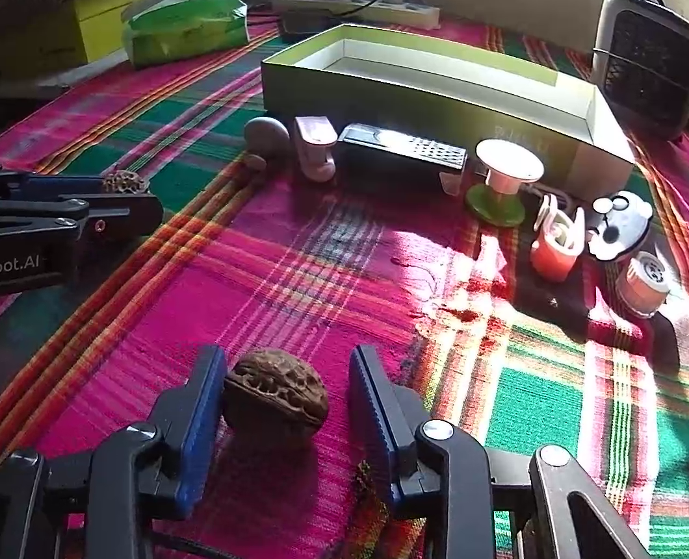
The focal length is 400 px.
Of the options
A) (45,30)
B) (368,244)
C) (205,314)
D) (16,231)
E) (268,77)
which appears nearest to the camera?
(16,231)

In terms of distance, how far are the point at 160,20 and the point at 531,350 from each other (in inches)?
17.39

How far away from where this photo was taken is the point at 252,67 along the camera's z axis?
32.7 centimetres

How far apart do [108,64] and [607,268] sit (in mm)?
525

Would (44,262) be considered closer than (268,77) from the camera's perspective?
Yes

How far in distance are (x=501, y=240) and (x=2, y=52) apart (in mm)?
746

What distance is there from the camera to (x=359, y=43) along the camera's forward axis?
1.091ft

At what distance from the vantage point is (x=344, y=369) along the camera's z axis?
13.2 cm

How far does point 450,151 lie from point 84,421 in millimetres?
196

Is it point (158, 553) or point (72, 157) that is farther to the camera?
point (72, 157)

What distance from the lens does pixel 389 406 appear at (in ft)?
0.30

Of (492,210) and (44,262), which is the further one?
(492,210)

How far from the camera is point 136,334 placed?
134mm

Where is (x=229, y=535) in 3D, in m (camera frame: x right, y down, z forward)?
(-0.029, 0.072, 0.092)

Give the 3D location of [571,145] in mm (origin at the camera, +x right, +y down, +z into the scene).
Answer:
(129, -70, 187)

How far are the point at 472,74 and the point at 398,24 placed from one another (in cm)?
24.1

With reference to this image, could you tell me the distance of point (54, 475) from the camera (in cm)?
5.9

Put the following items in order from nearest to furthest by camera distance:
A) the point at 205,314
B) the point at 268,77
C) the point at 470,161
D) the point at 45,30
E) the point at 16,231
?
1. the point at 16,231
2. the point at 205,314
3. the point at 470,161
4. the point at 268,77
5. the point at 45,30

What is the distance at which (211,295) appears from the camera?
14.9 centimetres

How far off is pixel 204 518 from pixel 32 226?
95 millimetres

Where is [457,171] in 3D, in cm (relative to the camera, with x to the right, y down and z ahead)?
(5.5, -5.1, 18.2)

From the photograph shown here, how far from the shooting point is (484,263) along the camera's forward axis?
6.64 inches

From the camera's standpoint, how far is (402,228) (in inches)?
7.09
